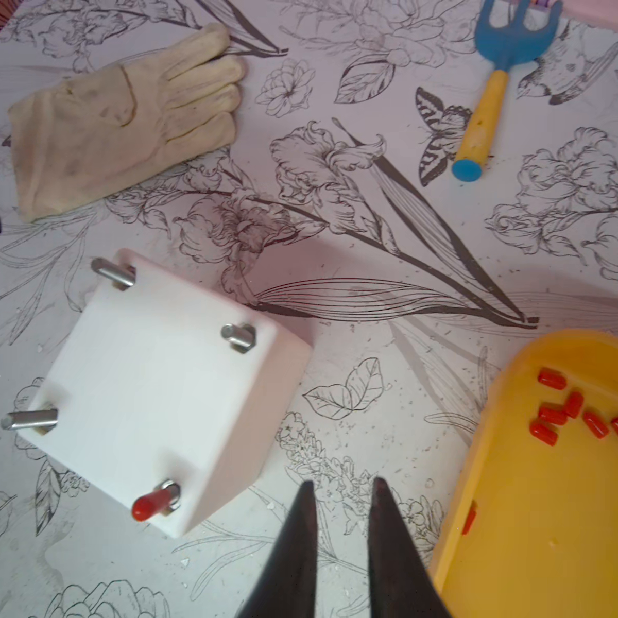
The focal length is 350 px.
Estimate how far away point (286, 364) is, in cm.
22.4
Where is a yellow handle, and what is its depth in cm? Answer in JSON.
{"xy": [478, 140], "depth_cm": 28.7}
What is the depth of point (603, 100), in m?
0.313
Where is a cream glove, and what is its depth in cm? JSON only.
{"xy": [103, 130], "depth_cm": 35.1}
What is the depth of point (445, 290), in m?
0.289
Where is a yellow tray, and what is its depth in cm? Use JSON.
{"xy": [594, 539], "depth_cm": 23.9}
